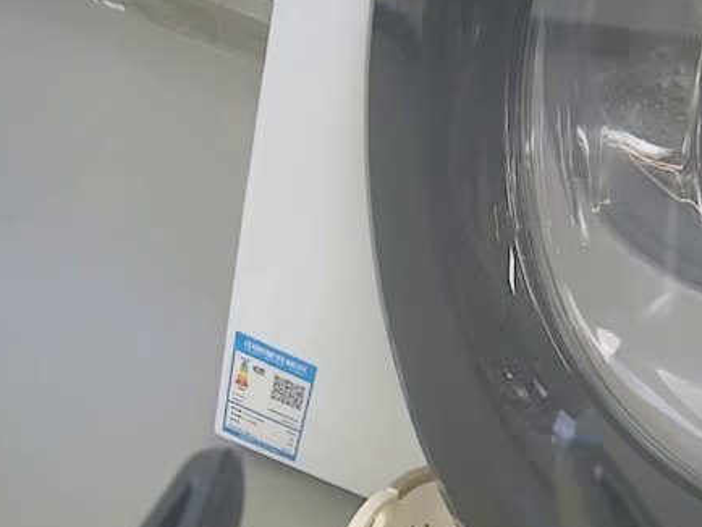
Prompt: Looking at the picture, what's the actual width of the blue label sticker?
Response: 6.2 cm

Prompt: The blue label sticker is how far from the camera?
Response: 57.5 cm

